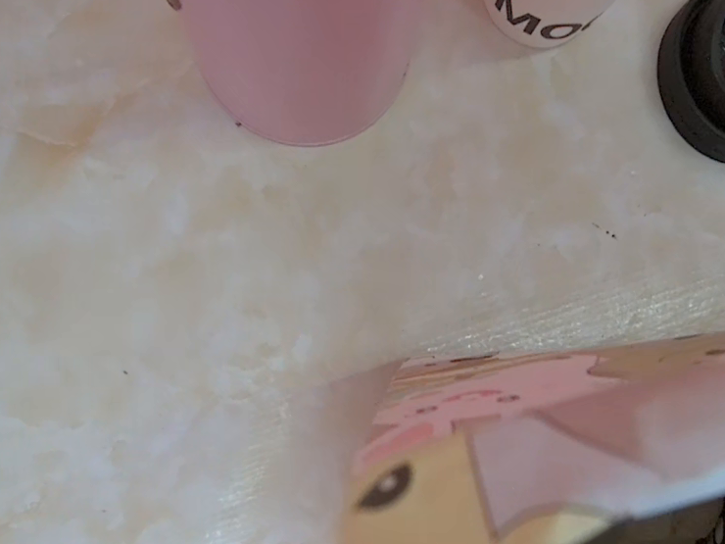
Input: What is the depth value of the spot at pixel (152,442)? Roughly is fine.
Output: 307mm
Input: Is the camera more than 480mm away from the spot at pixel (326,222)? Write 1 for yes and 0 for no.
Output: 0
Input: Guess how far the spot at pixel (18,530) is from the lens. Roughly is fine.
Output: 298mm
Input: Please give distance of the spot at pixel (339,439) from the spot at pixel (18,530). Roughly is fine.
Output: 146mm
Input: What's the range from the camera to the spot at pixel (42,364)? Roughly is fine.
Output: 309mm
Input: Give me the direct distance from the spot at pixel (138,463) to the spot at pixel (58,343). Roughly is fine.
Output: 62mm
